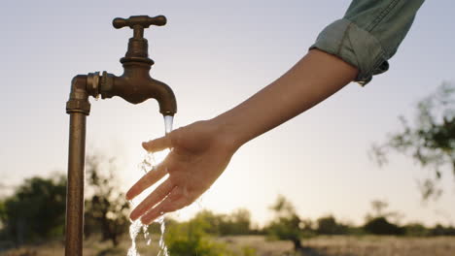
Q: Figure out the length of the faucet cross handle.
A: Judging from the image, the faucet cross handle is about 6.8 centimeters long.
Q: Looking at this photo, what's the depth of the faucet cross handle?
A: The camera sees the faucet cross handle at a depth of 92.5 centimeters.
